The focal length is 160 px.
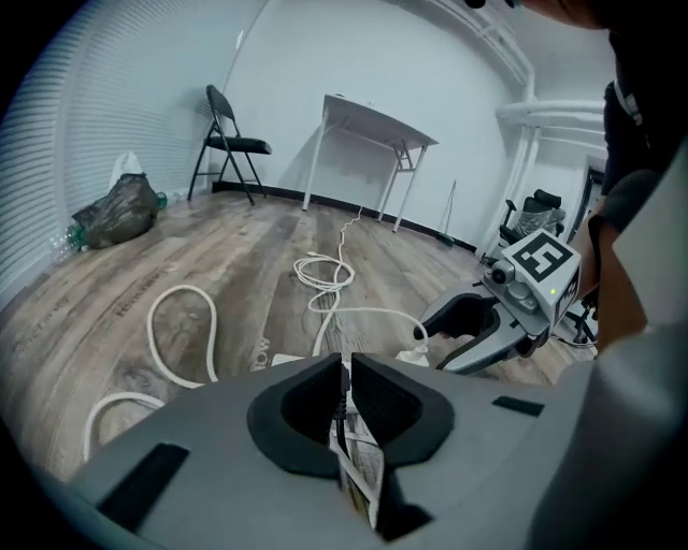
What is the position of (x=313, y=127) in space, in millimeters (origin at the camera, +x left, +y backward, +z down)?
(281, -1123, -1302)

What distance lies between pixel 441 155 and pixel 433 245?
109.3cm

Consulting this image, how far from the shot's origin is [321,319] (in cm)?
28.4

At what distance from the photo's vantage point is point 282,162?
49.52 inches

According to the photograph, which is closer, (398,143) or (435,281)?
(435,281)

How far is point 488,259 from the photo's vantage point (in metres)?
1.519

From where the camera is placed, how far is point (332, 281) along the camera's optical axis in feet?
1.319

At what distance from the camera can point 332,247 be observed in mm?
602

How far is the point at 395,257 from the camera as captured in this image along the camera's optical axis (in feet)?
2.341

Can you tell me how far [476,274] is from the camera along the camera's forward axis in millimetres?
967

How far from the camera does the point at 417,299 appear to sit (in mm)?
440

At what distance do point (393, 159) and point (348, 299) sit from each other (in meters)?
1.664

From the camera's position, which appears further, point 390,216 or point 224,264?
point 390,216

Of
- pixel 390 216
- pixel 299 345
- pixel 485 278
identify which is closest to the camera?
pixel 485 278

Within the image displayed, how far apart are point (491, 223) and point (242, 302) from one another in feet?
10.107

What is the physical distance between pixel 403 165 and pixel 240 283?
70.01 inches

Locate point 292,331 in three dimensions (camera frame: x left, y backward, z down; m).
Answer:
(0.084, -0.245, 0.091)

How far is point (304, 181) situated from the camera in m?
1.392

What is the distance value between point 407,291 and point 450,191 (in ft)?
6.320

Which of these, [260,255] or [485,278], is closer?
[485,278]

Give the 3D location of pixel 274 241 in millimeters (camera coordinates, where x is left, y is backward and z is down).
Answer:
(240, -519, -114)

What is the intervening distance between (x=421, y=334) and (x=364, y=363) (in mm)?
127

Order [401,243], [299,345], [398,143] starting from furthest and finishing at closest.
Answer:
[398,143]
[401,243]
[299,345]
